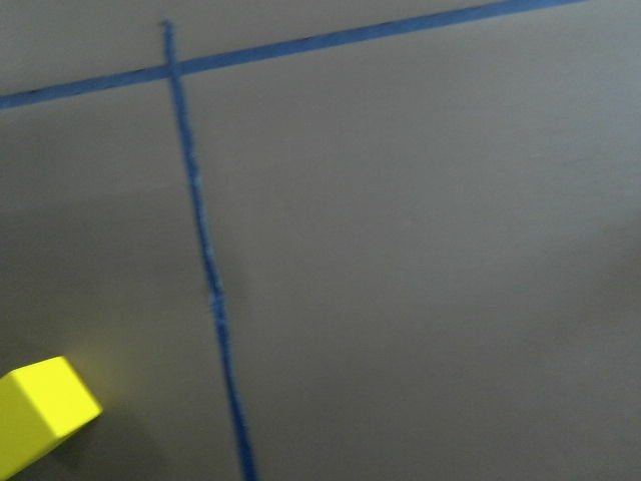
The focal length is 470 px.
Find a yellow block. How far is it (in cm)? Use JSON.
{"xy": [47, 403], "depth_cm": 27.8}
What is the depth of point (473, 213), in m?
0.317
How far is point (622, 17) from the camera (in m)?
0.319
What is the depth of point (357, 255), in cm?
31.8
